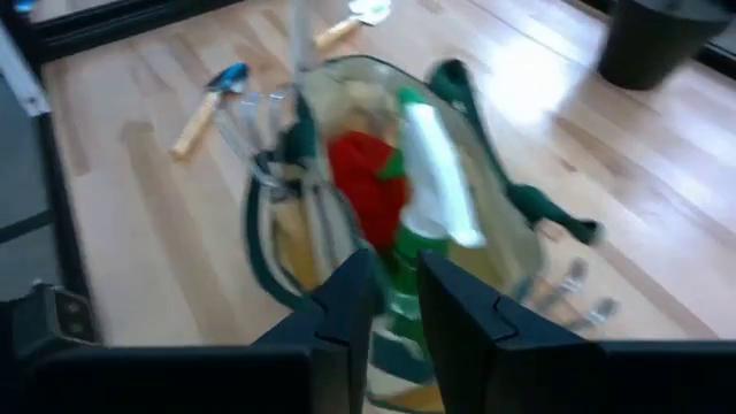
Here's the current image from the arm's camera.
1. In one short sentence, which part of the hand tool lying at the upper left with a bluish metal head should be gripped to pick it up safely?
Grip it by its wooden handle rather than its metal head.
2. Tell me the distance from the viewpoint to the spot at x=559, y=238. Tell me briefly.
Somewhere near 33.7 centimeters.
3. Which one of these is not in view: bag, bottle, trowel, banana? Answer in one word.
Banana
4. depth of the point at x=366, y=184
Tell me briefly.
Close to 25.1 centimeters.
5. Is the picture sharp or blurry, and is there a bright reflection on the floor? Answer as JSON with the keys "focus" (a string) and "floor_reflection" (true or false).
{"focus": "blurry", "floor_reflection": true}
